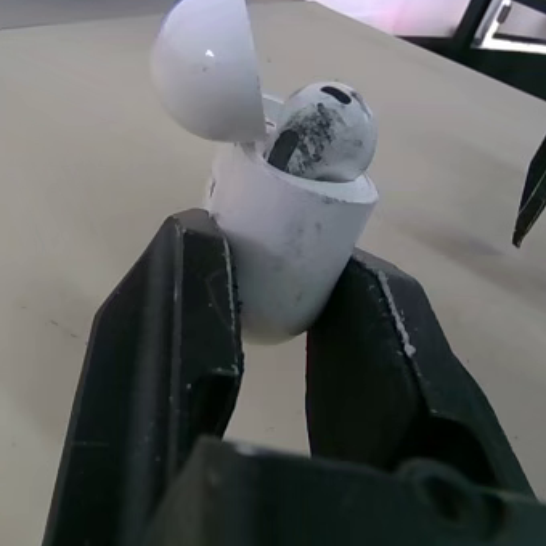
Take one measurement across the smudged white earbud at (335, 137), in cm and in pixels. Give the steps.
True size: about 1.2 cm
Edges: (281, 115), (373, 153)
Size in the image = sqrt((373 - 281)^2 + (153 - 115)^2) = 100 px
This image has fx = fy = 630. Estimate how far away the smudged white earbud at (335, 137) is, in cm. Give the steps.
Distance = focal length * true size / size in the image = 630 * 1.2 / 100 = 7.6 cm
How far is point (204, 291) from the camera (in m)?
0.07
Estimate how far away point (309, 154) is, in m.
0.08
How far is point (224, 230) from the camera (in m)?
0.08
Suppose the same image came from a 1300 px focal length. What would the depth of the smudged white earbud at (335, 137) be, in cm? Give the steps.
Distance = focal length * true size / size in the image = 1300 * 1.2 / 100 = 15.6 cm
